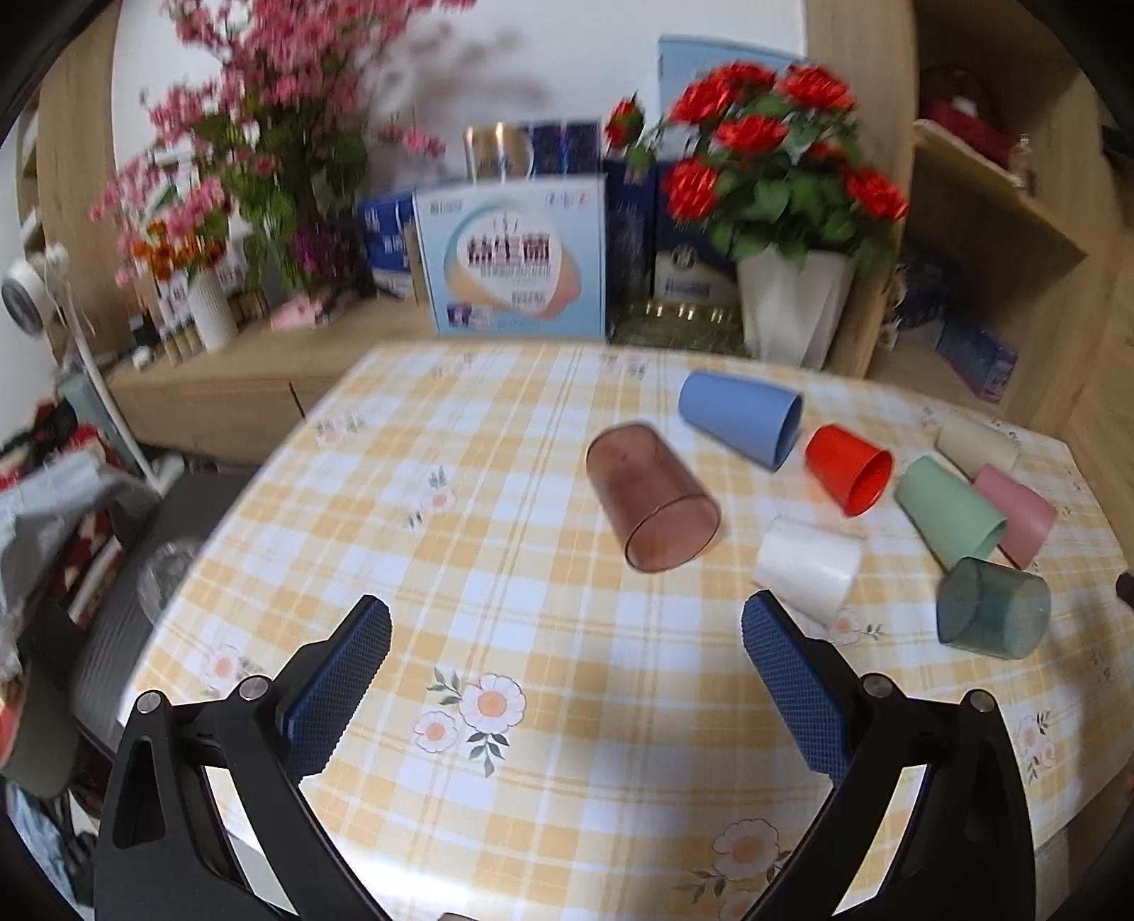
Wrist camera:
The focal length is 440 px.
Would the gripper, opening to 3cm, be wide enough for the translucent brown cup @ column 663, row 516?
=> nope
To get the red cup @ column 852, row 468 to the horizontal middle of the wrist-camera image, which way does it need to be moved sideways?
=> left
When the red cup @ column 852, row 468 is moved to the translucent brown cup @ column 663, row 516, does it go right or left in the photo?
=> left
On screen, is the white cup @ column 809, row 567 positioned down or up compared with the blue cup @ column 753, row 417?
=> down
Camera stays still; the blue cup @ column 753, row 417 moves. Right or left to be horizontally centred?
=> left
